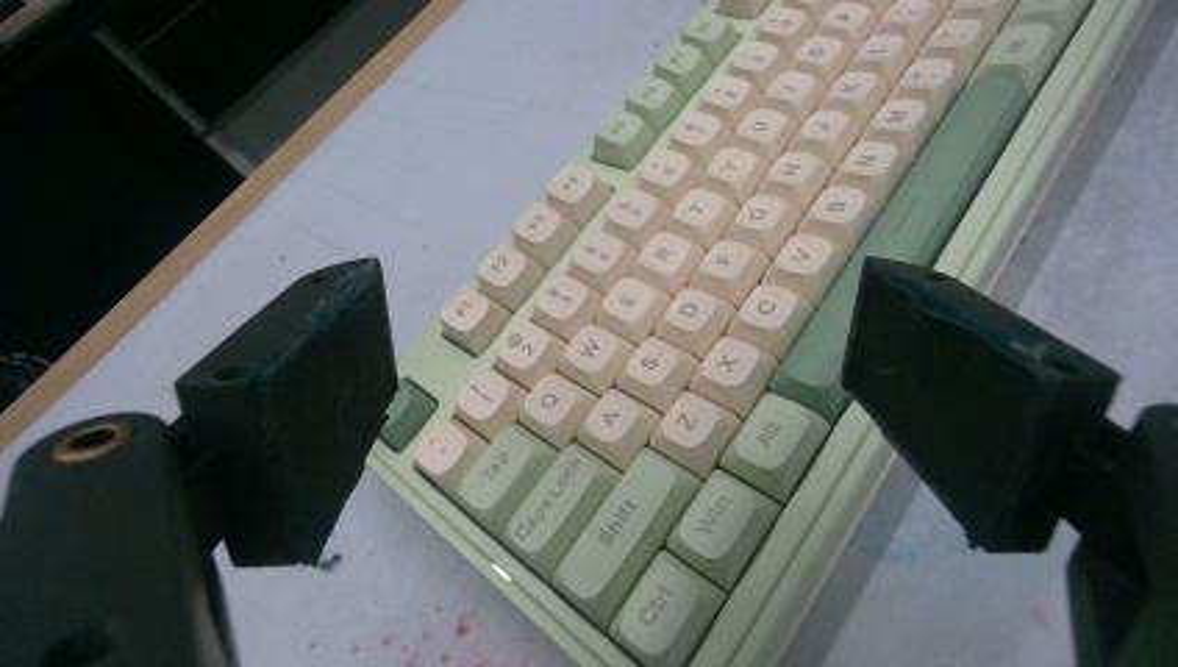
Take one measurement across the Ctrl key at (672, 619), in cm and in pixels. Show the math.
True size ~ 1.7 cm
Edges: (631, 592), (699, 636)
Size in pixels = sqrt((699 - 631)**2 + (636 - 592)**2) = 81 px
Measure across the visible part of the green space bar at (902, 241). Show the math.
True size ~ 1.7 cm
Edges: (876, 224), (932, 261)
Size in pixels = sqrt((932 - 876)**2 + (261 - 224)**2) = 67 px
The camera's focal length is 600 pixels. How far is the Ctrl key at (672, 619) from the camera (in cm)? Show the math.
Distance from the camera = focal length * true size / size in pixels = 600 * 1.7 / 81 = 12.6 cm
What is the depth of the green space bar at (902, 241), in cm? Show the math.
Distance from the camera = focal length * true size / size in pixels = 600 * 1.7 / 67 = 15.2 cm
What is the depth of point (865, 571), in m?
0.14
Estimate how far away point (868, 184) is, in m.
0.17
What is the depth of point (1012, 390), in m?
0.07
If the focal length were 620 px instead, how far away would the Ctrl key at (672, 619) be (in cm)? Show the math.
Distance from the camera = focal length * true size / size in pixels = 620 * 1.7 / 81 = 13.0 cm
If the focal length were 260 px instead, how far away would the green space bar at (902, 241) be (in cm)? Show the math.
Distance from the camera = focal length * true size / size in pixels = 260 * 1.7 / 67 = 6.6 cm
